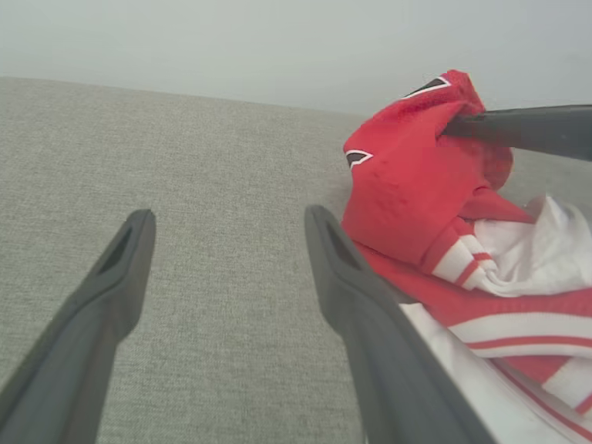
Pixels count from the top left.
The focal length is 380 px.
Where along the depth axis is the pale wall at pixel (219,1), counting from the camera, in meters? It's 0.485 m away.
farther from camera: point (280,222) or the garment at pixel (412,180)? Point (280,222) is deeper.
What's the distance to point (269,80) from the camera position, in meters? Roughly 0.573 m.
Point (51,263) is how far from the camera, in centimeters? Approximately 19.7 cm.
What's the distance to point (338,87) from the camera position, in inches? It's 23.5 in away.
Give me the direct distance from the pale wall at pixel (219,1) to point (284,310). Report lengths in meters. Straight line: 0.455 m.
